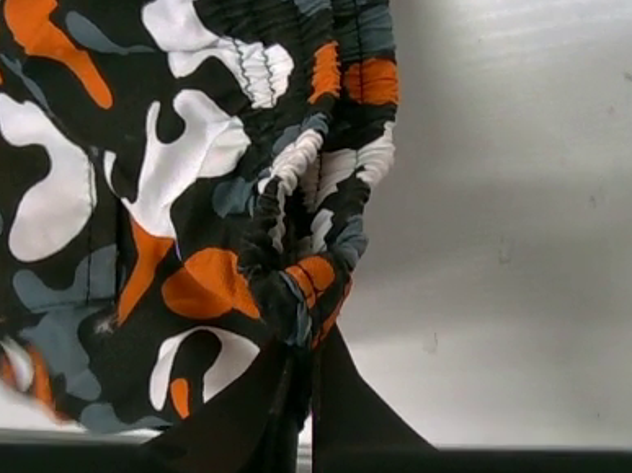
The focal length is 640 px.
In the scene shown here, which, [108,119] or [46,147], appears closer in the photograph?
[108,119]

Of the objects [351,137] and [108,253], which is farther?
[108,253]

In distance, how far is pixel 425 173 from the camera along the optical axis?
20.3cm

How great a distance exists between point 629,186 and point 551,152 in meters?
0.025

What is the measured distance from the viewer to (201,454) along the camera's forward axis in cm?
7.2

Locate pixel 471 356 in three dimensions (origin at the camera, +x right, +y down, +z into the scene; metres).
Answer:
(0.057, 0.044, 0.232)

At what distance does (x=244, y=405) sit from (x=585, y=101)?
135 mm

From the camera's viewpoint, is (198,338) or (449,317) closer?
(198,338)

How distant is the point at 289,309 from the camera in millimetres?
119

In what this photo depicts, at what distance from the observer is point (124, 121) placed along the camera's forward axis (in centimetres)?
17.0

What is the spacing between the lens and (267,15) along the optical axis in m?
0.148

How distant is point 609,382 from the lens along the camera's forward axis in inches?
8.55

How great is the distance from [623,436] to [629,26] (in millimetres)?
146

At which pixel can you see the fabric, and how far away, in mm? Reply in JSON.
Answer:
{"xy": [59, 101], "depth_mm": 182}

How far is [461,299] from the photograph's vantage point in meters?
0.221

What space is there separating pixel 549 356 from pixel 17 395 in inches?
10.86

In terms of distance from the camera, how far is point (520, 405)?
0.235m

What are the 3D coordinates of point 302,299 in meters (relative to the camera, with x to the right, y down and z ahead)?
(-0.002, 0.012, 0.119)
